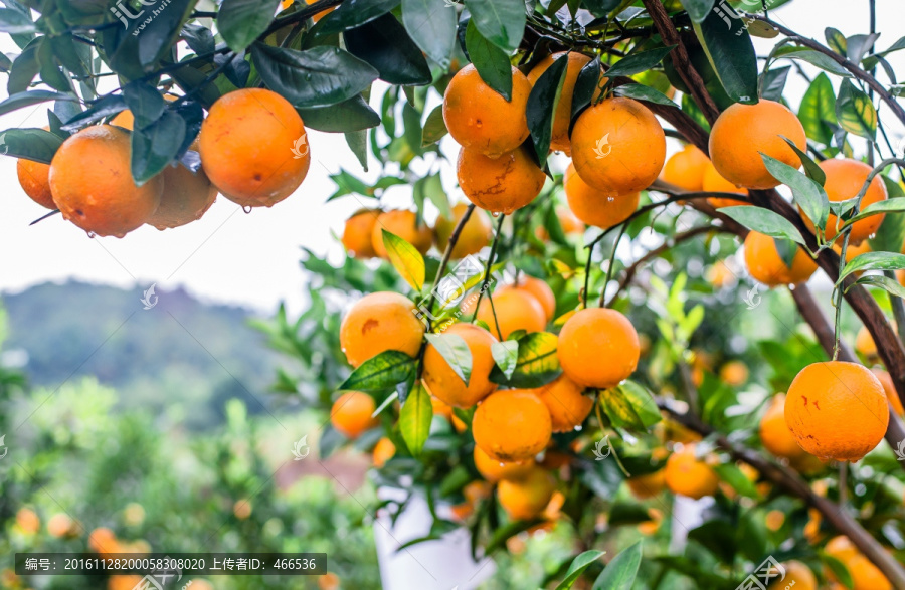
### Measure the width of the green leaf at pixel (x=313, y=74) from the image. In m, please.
0.040 m

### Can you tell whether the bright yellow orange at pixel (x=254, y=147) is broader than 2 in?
Yep

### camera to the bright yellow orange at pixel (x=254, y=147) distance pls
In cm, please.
53.4 cm

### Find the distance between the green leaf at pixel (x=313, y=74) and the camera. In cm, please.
55.7 cm

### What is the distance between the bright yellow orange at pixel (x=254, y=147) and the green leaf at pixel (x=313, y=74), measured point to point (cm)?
6.6 cm

